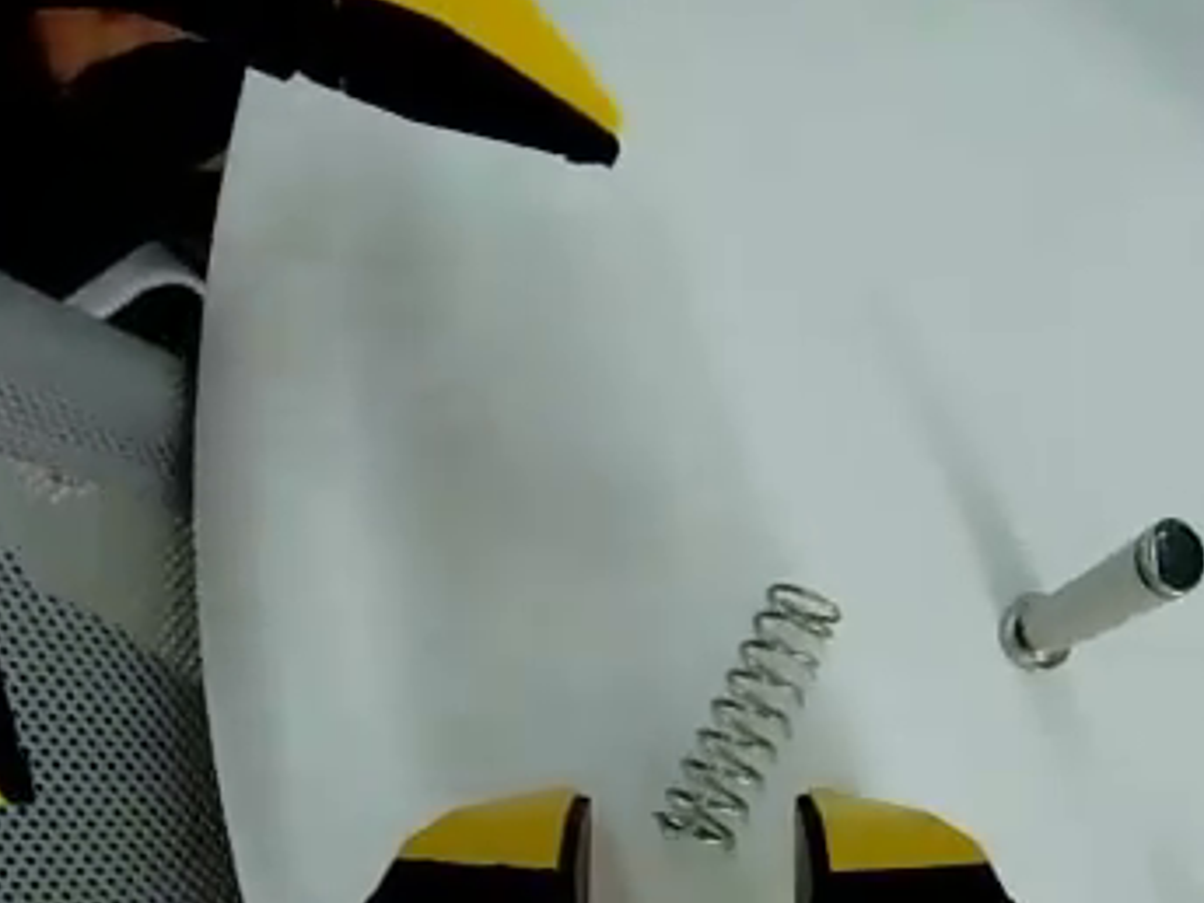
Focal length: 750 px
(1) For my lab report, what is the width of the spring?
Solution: Approximately 17 mm.
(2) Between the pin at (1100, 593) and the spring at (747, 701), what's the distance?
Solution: Approximately 71 mm.
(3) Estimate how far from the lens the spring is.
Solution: Approximately 142 mm.
